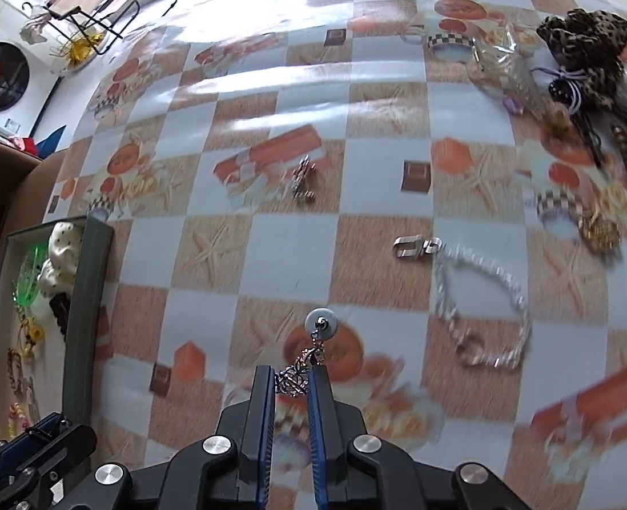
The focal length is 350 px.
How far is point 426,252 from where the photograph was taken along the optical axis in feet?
0.73

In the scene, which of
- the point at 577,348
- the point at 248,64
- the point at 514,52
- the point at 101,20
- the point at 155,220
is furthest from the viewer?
the point at 101,20

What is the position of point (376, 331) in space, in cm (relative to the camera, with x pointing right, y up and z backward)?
(4.0, -4.7, -21.5)

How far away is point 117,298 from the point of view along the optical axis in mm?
285

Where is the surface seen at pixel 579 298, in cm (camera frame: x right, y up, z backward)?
(17.7, -2.3, -18.2)

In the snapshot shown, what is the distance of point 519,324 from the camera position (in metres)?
0.19

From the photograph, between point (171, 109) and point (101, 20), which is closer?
point (171, 109)

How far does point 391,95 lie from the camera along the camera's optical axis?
26.6cm

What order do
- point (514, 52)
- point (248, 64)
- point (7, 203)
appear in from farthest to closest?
1. point (7, 203)
2. point (248, 64)
3. point (514, 52)

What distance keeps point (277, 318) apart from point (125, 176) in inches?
9.33

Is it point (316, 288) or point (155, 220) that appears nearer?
point (316, 288)

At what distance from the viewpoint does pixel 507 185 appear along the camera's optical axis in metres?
0.22

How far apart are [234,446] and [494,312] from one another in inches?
7.25

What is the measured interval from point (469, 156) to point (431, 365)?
14.9 cm

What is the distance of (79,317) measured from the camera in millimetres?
262

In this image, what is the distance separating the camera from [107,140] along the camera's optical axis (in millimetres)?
364

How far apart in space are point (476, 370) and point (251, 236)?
0.18m

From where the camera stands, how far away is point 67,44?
5.406 ft

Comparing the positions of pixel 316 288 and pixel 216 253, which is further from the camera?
pixel 216 253

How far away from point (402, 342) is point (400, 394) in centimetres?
3.2

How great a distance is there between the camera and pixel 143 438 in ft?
0.77

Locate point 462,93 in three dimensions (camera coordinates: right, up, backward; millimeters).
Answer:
(123, 134, -249)
